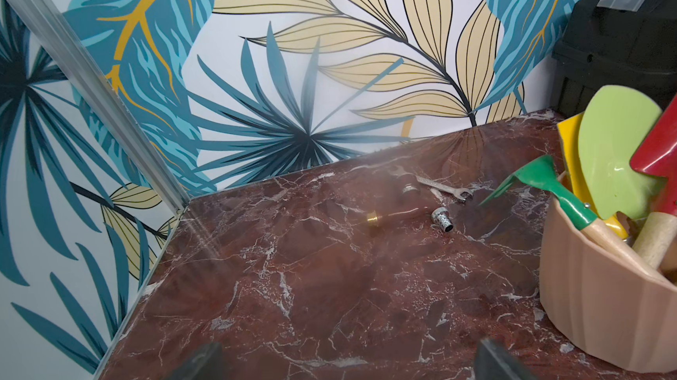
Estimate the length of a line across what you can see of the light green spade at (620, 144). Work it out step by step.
Real size: about 9.7 cm
Opposite edges: (618, 86), (623, 212)
Size in pixels = sqrt((623 - 618)^2 + (212 - 86)^2) = 126 px
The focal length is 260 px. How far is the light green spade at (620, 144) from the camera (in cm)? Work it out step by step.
Depth = focal length * real size / size in pixels = 260 * 9.7 / 126 = 20.0 cm
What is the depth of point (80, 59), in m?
0.41
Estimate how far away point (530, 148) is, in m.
0.45
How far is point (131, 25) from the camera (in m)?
0.41
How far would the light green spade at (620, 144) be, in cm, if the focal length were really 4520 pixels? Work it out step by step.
Depth = focal length * real size / size in pixels = 4520 * 9.7 / 126 = 348.0 cm
